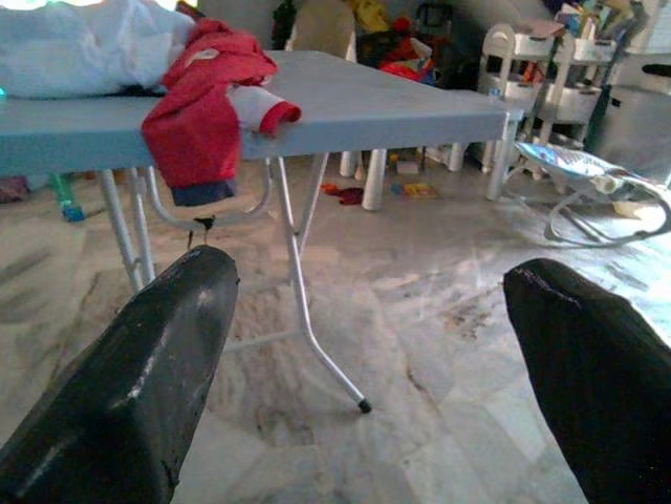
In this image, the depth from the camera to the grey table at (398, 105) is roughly 628 mm.
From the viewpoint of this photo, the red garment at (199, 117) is 454 mm away.
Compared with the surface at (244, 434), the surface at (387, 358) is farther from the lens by 228 mm.
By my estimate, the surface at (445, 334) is 1286 mm from the camera.
